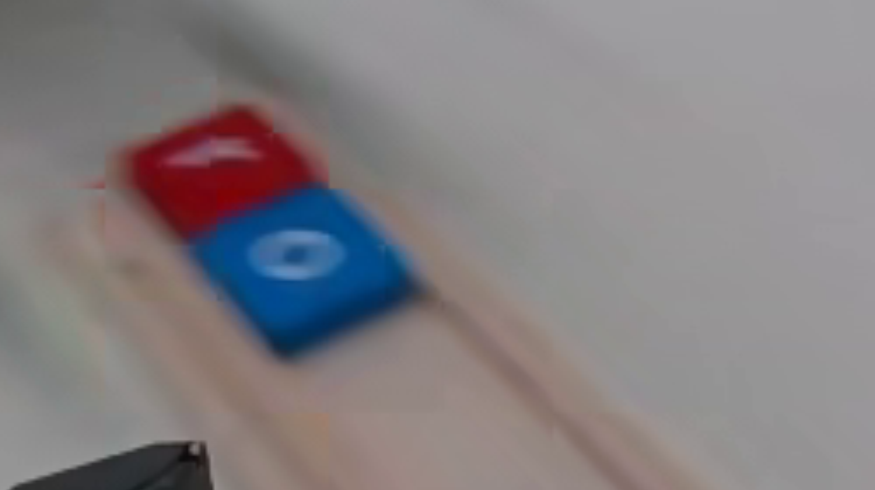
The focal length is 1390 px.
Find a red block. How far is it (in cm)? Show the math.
Location: (229, 162)
Endpoints: (147, 199), (285, 139)
Size in the image = √((285 - 147)² + (199 - 139)²) = 150 px
True size ≈ 2.9 cm
Distance from the camera = focal length · true size / size in the image = 1390 · 2.9 / 150 = 26.9 cm
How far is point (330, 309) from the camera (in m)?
0.25
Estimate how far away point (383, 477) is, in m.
0.23
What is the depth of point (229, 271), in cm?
25.4
